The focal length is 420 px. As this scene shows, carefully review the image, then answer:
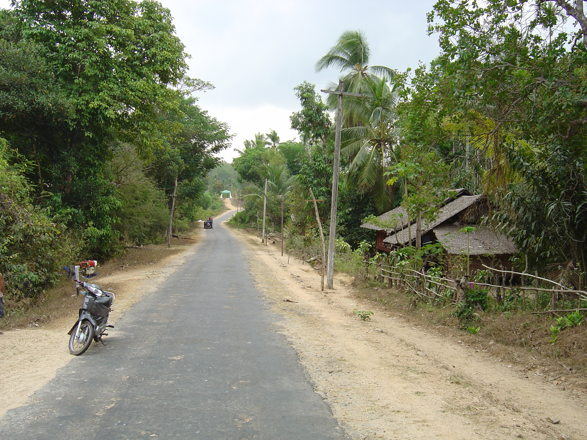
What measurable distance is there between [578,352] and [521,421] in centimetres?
233

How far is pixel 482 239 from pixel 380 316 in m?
8.15

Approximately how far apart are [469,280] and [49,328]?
8.69m

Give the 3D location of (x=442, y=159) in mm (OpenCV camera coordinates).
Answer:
(3187, -1293, 9008)

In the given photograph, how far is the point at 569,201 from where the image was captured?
757 cm

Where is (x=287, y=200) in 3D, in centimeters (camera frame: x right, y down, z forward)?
(-54, -167, 3631)

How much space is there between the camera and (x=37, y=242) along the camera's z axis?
33.0ft

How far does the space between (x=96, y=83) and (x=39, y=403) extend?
460 inches

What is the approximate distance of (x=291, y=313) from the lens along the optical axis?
33.6 ft

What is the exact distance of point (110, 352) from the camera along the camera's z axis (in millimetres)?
6652

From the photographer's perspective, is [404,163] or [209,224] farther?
[209,224]

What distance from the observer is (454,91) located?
23.6 ft

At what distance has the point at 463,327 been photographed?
26.8 ft

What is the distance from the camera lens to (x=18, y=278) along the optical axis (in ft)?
30.8

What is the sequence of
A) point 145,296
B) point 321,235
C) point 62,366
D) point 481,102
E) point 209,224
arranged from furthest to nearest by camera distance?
point 209,224
point 321,235
point 145,296
point 481,102
point 62,366

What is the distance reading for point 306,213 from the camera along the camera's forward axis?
31172mm

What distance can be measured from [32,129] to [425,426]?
14350 millimetres

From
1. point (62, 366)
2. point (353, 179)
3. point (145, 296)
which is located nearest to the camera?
point (62, 366)

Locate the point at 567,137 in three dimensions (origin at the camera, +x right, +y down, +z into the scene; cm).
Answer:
(469, -141, 722)

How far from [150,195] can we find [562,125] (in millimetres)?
20862

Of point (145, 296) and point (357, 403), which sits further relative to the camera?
point (145, 296)

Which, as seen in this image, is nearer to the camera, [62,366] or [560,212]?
[62,366]

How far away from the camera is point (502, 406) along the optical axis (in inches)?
190
